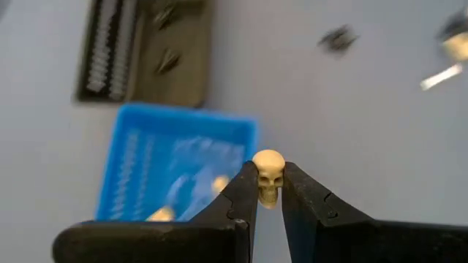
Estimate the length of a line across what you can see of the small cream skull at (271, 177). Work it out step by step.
Real size: about 2.3 cm
Edges: (266, 150), (276, 203)
Apparent size = sqrt((276 - 266)^2 + (203 - 150)^2) = 54 px
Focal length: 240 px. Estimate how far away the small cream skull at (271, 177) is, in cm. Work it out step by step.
Depth = focal length * real size / apparent size = 240 * 2.3 / 54 = 10.2 cm
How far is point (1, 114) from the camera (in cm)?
27.4
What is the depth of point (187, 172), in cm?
23.1
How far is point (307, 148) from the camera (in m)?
0.221
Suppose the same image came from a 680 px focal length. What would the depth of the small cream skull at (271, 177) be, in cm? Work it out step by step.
Depth = focal length * real size / apparent size = 680 * 2.3 / 54 = 29.0 cm
